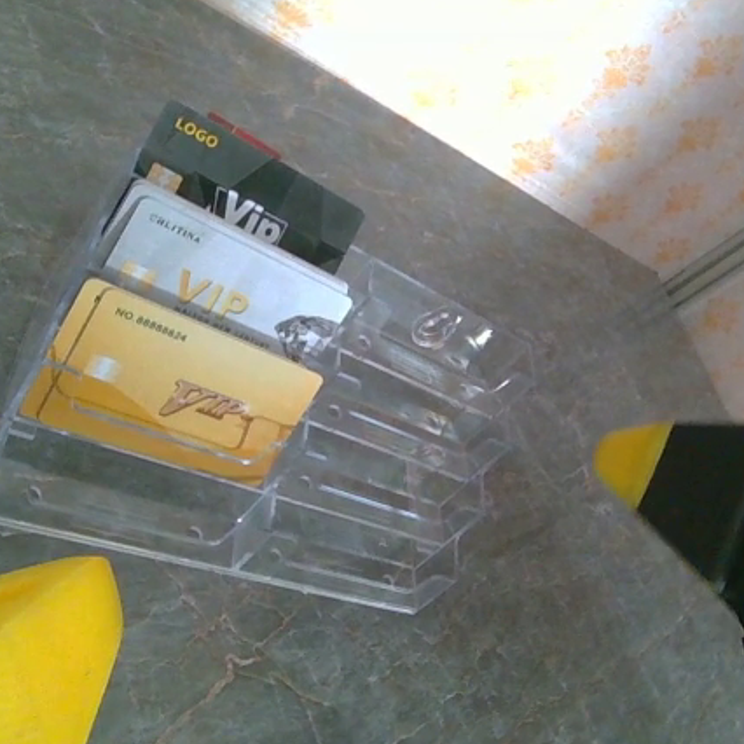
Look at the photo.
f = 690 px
the gold card from gripper fingertips (inches) = 7
